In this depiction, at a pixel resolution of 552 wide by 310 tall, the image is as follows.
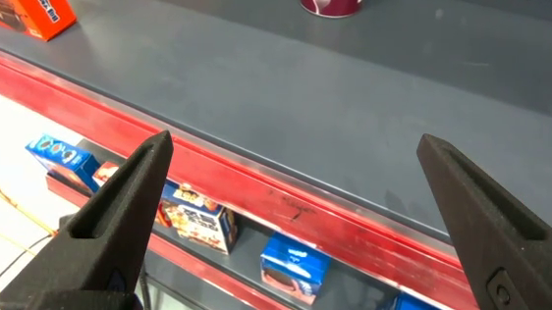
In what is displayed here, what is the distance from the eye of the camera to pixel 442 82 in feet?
1.050

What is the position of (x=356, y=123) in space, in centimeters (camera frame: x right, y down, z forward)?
(7.0, -2.8, 28.5)

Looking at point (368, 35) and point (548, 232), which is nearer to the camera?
point (548, 232)

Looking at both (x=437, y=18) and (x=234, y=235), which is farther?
(x=234, y=235)

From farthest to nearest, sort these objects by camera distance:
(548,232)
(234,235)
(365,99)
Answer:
(234,235) > (365,99) > (548,232)

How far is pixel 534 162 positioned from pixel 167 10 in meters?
0.400

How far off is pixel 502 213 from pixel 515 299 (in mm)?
22

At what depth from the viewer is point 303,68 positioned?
0.322 meters

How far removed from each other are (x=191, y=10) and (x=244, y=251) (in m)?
0.402

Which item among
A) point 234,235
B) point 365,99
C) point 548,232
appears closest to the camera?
point 548,232

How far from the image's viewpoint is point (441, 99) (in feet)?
1.010

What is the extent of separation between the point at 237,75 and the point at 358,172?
0.149 m

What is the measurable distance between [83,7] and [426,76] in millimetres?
386

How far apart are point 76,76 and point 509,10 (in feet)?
1.545

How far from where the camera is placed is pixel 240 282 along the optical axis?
55.9 cm

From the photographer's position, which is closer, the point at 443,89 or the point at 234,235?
the point at 443,89

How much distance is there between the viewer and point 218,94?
296 millimetres

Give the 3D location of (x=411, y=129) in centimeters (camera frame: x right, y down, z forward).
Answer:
(11.9, -2.2, 28.4)

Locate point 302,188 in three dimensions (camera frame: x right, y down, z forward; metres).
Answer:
(0.020, 0.026, 0.251)

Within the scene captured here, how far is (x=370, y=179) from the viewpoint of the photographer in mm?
253

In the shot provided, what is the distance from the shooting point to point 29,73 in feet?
0.974

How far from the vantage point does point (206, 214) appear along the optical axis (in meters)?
0.491

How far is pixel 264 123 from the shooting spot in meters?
0.279
